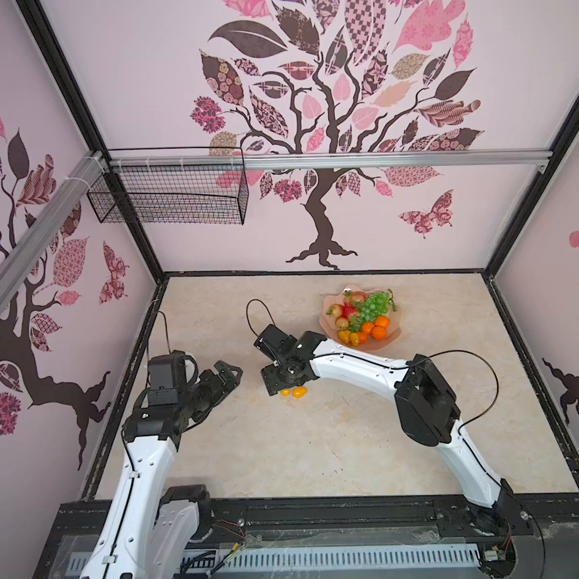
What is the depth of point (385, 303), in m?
1.042
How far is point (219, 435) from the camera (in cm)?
88.6
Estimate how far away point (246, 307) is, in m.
0.752
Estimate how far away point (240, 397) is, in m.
0.947
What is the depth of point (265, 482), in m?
0.814
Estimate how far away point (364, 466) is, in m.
0.831
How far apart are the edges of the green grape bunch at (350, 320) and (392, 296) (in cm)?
14.5
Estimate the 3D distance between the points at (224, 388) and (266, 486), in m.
0.279
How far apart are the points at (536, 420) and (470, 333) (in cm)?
28.9
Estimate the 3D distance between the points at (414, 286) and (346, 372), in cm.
66.4
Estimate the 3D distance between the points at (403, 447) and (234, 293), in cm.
70.3
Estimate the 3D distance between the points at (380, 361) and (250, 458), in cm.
46.0
